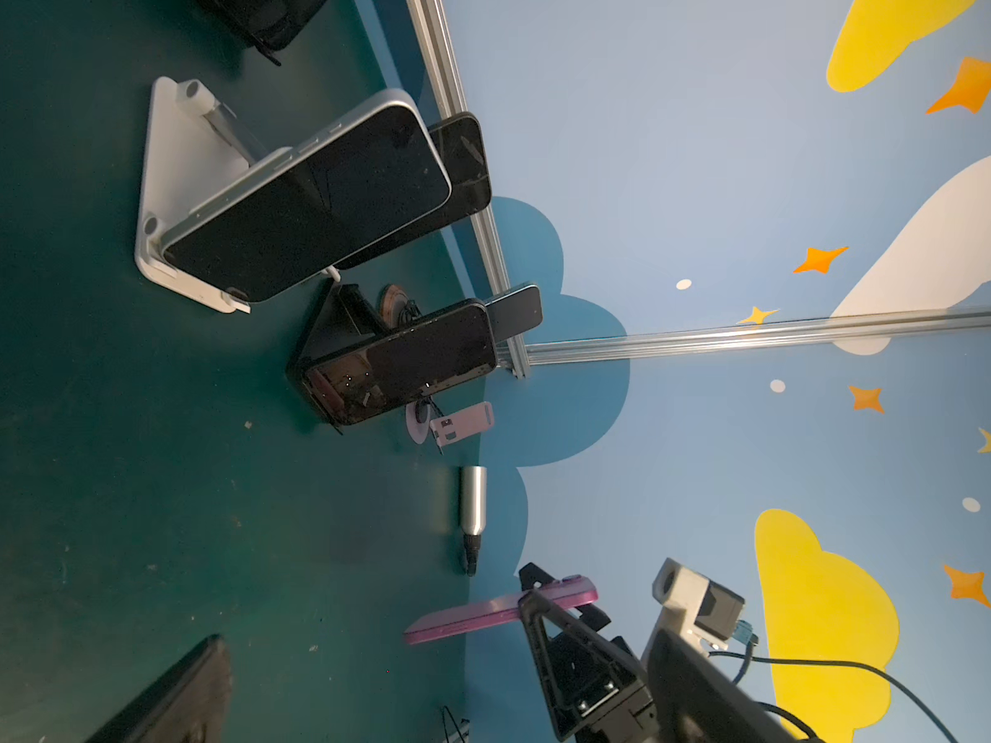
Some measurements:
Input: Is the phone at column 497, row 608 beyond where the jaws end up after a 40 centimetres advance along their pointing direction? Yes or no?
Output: No.
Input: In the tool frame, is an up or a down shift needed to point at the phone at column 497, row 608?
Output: down
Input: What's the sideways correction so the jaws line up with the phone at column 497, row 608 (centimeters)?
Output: 4.9 to the right
